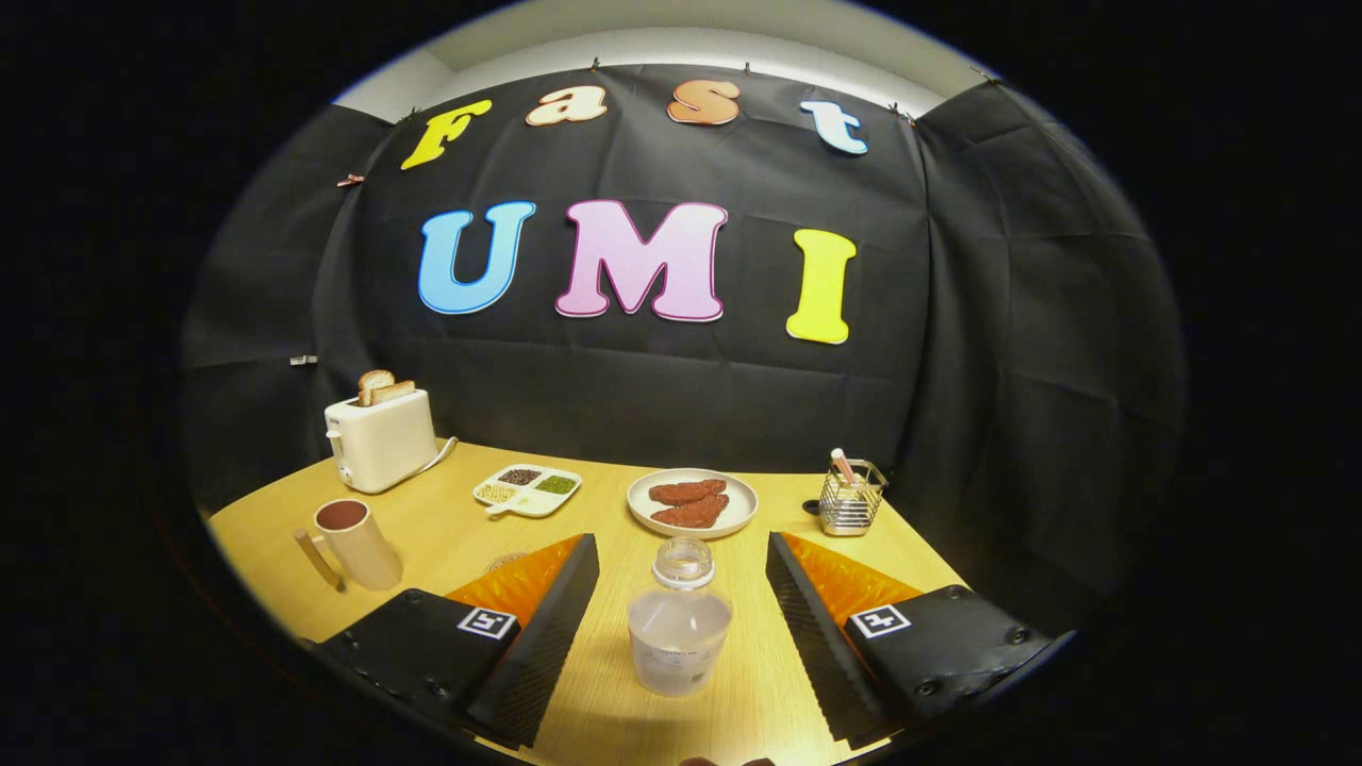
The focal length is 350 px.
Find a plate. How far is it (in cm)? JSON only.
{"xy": [664, 477], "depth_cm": 58.9}
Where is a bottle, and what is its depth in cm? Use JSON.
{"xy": [678, 610], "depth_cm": 14.6}
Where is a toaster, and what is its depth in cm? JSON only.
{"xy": [399, 437], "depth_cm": 44.2}
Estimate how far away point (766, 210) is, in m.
0.682
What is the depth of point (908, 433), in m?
0.789
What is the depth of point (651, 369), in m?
0.709
